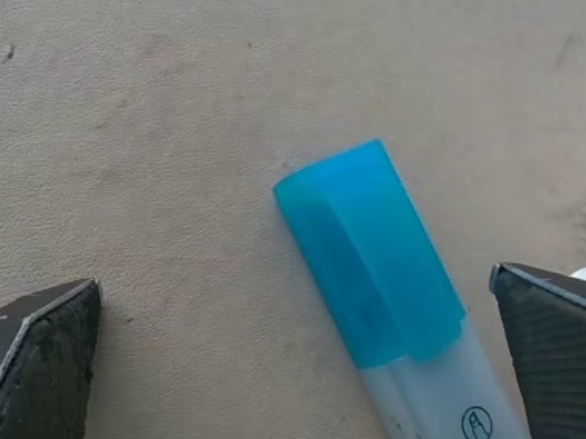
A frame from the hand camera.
<question>Looking at this photo, what's the depth of the lid located at (354, 222) (centimeters)?</question>
<answer>Around 10.7 centimetres.</answer>
<question>How wide must the gripper open to fit around the lid located at (354, 222) (centimeters)?</question>
<answer>About 2.2 centimetres across.</answer>
<question>length the lid located at (354, 222) please
[centimeters]</question>
<answer>It's 3.9 centimetres long.</answer>
